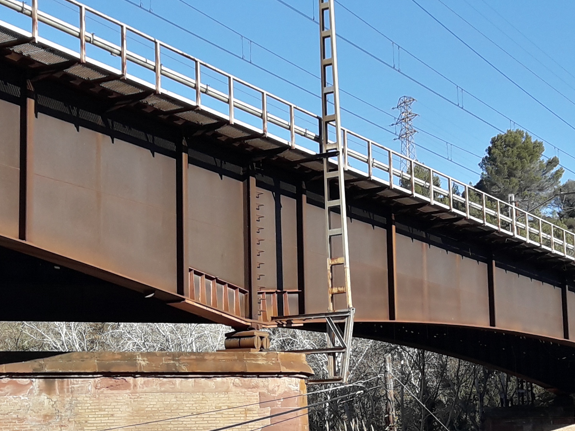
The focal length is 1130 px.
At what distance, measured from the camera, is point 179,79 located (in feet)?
72.1

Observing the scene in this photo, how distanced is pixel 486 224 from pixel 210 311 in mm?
11111

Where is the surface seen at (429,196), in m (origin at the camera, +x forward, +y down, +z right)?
(31.23, -0.51, 3.85)

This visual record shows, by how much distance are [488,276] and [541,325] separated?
144 inches

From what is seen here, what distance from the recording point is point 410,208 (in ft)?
96.8

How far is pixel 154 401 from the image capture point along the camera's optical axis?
915 inches

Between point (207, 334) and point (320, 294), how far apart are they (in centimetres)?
2806

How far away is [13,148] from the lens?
19.6m

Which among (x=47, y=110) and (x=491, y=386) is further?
(x=491, y=386)

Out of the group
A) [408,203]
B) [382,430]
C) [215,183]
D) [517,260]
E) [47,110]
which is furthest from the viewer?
[382,430]

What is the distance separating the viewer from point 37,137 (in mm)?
20187

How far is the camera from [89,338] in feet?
180

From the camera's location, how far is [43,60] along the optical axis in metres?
19.7

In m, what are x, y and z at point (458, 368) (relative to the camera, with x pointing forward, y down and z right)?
(49.67, 6.70, 7.41)

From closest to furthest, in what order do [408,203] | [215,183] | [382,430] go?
[215,183] < [408,203] < [382,430]

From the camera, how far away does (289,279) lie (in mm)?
25684

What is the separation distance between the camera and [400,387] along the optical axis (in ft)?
155

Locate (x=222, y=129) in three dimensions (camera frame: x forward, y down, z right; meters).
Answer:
(23.35, -1.77, -1.35)

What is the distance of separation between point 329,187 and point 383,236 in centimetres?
332

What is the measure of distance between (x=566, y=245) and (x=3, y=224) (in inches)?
863

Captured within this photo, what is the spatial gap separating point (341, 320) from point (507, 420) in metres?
21.6

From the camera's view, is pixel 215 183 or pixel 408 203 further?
pixel 408 203
